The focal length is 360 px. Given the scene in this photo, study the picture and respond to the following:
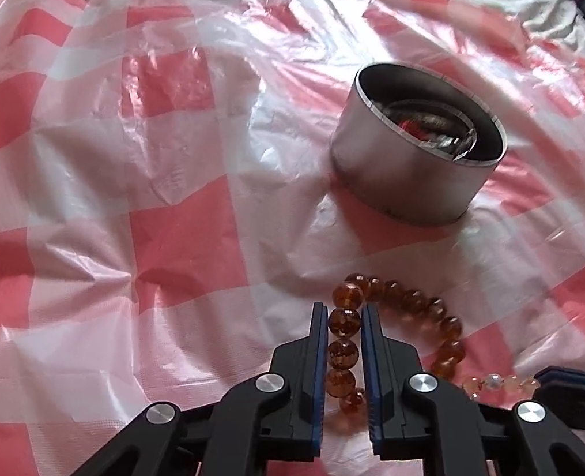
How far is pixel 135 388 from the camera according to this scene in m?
0.116

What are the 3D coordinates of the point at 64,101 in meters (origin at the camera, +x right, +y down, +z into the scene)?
(-0.137, -0.077, 0.167)

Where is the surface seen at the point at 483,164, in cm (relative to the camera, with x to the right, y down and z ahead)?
(9.3, -3.6, 15.4)

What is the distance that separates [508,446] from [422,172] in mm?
131

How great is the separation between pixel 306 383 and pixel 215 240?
0.090 metres

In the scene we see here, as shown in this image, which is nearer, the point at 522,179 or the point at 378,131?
the point at 378,131

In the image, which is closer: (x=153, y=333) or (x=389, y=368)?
(x=389, y=368)

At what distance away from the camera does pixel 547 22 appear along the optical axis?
56.4 cm

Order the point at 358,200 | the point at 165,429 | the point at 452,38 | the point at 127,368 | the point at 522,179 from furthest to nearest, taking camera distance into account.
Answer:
the point at 452,38, the point at 522,179, the point at 358,200, the point at 127,368, the point at 165,429

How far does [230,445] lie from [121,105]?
0.607ft

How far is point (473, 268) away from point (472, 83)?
0.619 feet

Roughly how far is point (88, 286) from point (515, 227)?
24.4cm

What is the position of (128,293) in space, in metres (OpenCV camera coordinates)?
(-0.075, 0.025, 0.149)

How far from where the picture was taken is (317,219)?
0.563 feet

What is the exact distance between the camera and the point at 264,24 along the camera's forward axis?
0.885 feet

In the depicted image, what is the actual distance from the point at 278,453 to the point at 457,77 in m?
0.314

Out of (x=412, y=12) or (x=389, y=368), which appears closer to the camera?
(x=389, y=368)

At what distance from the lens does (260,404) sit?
0.241 feet

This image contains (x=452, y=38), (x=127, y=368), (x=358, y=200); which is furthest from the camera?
(x=452, y=38)

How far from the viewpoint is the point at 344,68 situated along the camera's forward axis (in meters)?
0.263

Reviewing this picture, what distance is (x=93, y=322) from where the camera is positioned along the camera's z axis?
0.436ft

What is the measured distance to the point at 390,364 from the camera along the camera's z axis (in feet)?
0.282

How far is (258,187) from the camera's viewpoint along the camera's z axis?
0.560ft
